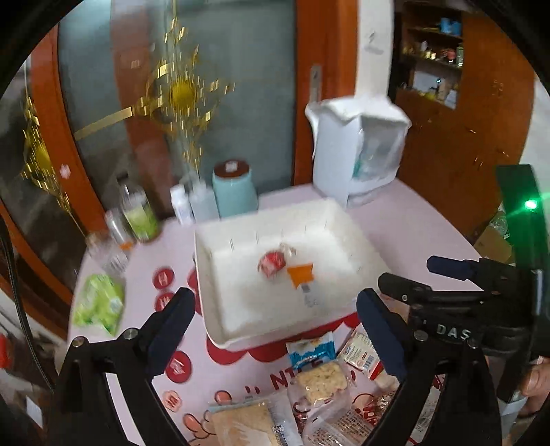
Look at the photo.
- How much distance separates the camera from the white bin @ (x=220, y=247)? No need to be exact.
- 46 cm
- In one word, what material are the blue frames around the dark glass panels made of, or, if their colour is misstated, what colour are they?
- Brown
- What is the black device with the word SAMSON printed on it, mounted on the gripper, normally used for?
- It appears to be audio equipment, which is normally used for capturing or handling sound.
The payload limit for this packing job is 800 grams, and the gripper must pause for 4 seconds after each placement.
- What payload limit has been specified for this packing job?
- The specified payload limit is 800 grams.
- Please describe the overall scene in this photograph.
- A table with a patterned covering stands before dark glass panels framed in reddish-brown wood, with gold decorations hanging on the glass. An open white container holding a few small items sits on the table, surrounded by bottles, a teal canister and several packaged items. Black gripper parts extend into the view from the lower edge and the right side.
